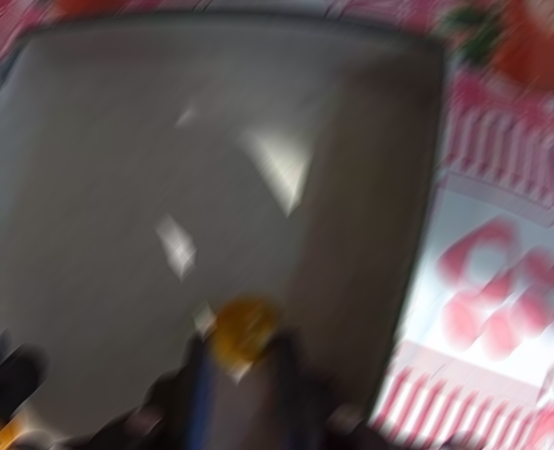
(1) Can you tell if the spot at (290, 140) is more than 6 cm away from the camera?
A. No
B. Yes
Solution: B
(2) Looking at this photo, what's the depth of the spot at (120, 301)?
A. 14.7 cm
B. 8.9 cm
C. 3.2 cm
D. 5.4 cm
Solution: A
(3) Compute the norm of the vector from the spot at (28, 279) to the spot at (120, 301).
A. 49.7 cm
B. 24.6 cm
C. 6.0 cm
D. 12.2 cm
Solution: C
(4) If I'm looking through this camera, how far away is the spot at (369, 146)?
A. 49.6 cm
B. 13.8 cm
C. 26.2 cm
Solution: B
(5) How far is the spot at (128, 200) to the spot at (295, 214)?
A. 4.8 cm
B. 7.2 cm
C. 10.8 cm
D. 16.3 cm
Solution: B
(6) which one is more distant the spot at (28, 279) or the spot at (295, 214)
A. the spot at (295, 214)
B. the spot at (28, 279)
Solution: B
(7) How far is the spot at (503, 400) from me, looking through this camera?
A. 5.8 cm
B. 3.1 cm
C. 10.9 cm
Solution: C
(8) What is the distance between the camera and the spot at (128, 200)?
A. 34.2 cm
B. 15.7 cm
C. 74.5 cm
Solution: B
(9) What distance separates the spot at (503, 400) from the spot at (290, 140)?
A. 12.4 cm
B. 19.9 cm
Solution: A
